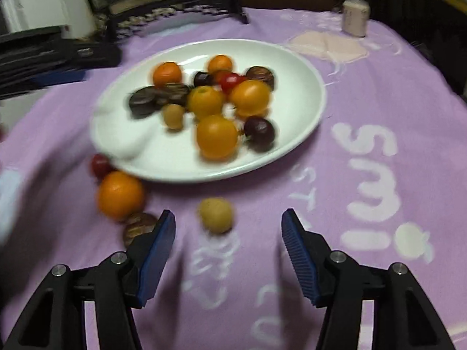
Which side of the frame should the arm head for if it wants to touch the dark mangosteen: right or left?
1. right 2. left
2
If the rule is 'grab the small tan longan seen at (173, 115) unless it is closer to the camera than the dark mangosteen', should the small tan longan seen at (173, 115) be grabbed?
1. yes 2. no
1
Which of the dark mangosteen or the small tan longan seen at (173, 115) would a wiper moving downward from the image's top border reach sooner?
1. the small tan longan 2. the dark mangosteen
1
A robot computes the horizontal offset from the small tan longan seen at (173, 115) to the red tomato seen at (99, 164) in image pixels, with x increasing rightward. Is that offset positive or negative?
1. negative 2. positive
1
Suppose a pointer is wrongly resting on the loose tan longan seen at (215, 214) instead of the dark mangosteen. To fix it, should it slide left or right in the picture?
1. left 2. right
1
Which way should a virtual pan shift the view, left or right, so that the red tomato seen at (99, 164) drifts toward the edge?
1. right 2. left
1
